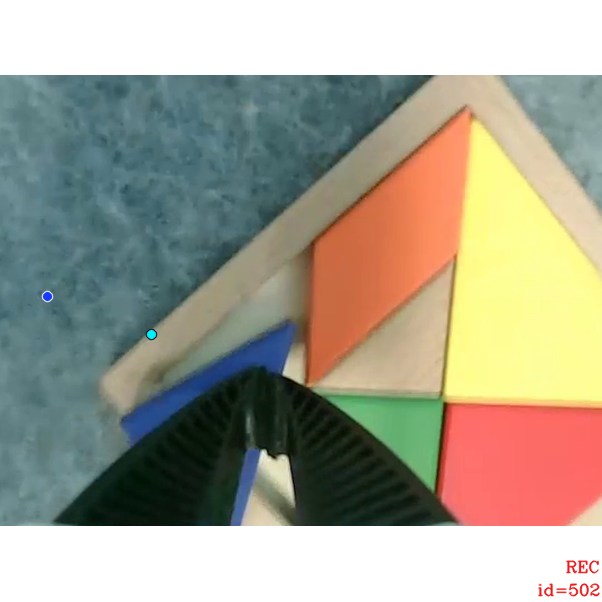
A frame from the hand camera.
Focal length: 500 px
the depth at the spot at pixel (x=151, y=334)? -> 12.5 cm.
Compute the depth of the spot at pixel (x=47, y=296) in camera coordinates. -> 12.6 cm.
